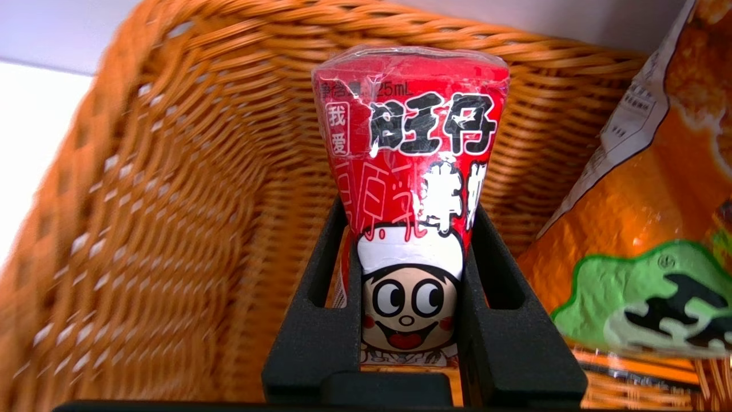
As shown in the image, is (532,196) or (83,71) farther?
(83,71)

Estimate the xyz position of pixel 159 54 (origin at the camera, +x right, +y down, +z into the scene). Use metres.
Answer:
(-0.071, -0.052, 0.125)

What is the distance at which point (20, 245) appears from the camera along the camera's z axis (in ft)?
0.317

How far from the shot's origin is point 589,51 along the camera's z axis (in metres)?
0.134

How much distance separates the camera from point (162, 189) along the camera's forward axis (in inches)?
5.25

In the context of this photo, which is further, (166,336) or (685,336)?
(166,336)

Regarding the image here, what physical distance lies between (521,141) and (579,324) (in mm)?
79

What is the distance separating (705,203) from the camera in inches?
4.15

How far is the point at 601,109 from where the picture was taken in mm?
144

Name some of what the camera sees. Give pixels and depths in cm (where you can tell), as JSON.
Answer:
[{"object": "red drink carton", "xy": [412, 132]}, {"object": "orange snack bag", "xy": [645, 229], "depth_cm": 11.8}]

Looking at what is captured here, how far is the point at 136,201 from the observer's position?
123 millimetres

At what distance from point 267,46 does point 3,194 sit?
0.539 feet

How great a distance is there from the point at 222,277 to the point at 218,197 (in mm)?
36

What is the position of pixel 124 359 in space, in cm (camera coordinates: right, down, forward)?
(-8.1, 5.0, 12.2)

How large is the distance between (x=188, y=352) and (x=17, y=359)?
0.063 m

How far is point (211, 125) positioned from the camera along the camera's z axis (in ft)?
0.494

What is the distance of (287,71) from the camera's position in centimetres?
15.0

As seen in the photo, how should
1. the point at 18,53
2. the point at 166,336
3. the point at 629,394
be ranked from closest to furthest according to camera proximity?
the point at 166,336 → the point at 629,394 → the point at 18,53
